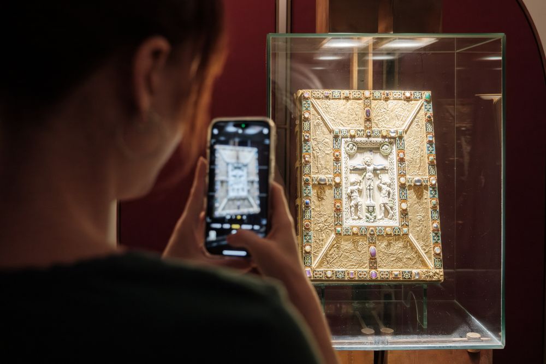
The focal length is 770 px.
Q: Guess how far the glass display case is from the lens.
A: 1.77 metres
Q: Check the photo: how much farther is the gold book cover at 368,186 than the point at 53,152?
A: 0.83 metres
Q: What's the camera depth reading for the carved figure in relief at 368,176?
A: 1.76 metres
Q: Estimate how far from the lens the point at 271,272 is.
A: 1.12 metres
